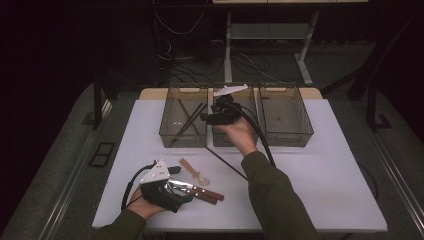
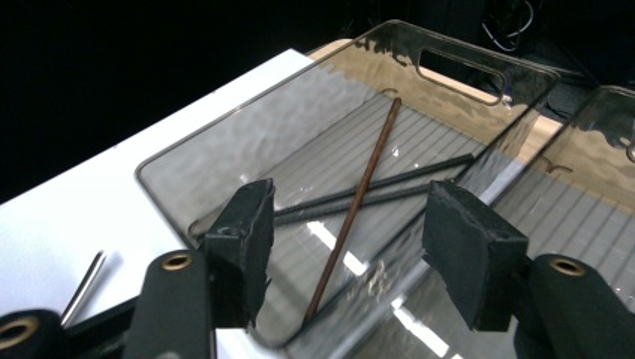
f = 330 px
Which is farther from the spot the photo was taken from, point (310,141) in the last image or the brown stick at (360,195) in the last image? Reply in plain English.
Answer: Point (310,141) in the last image lies farther out.
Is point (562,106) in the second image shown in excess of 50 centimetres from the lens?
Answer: yes
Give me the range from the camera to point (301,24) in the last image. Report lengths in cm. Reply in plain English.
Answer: It's about 101.2 centimetres away.
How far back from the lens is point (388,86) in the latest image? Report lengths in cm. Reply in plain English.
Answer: Around 35.0 centimetres.
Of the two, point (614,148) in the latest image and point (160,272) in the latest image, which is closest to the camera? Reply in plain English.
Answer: Point (160,272) in the latest image, by the look of it.
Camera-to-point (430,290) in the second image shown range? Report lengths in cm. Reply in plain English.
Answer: 21.2 centimetres from the camera.
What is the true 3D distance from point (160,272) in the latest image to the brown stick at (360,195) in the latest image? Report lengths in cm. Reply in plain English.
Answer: Somewhere around 21.0 centimetres.
